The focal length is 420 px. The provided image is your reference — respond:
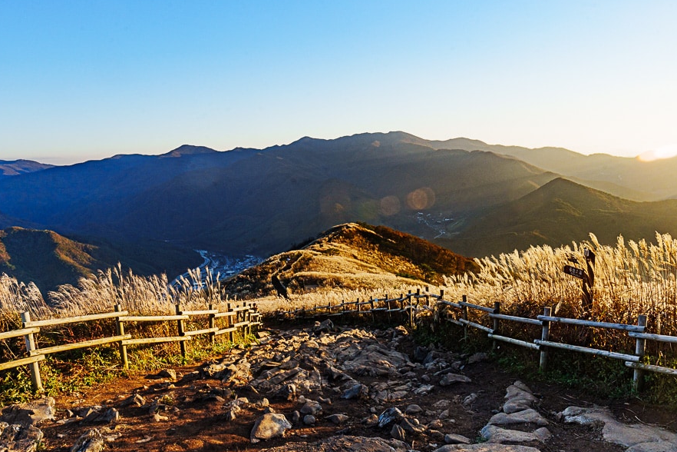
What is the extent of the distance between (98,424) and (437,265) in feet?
127

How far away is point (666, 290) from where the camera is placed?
587 cm

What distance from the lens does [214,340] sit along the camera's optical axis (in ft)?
32.1

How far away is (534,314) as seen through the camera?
7222 millimetres

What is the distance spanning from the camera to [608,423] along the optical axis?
481 cm

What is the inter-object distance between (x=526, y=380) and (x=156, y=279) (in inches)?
329

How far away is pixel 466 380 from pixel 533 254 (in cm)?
277

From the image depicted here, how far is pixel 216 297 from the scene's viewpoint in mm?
12929

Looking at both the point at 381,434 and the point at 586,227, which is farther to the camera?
the point at 586,227

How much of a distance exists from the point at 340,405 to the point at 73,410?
353 centimetres

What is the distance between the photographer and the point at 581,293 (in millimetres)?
6797

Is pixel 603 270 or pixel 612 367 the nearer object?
pixel 612 367

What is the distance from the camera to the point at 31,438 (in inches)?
173

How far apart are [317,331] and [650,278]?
9.03 meters

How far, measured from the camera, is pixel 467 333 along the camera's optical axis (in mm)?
8573

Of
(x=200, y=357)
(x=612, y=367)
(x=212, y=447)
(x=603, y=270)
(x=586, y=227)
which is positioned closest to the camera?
(x=212, y=447)

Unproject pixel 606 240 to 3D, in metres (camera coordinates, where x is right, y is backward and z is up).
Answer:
(43.38, -69.27, -2.38)

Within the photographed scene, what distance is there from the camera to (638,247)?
6475 mm

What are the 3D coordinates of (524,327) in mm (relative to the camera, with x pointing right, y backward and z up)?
(3175, -7273, -1748)

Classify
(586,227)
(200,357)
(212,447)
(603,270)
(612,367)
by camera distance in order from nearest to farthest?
(212,447) < (612,367) < (603,270) < (200,357) < (586,227)

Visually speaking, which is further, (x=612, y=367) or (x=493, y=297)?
(x=493, y=297)

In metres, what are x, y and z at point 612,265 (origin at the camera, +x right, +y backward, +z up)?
(4.25, -6.65, -0.62)

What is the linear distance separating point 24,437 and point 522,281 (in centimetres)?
802
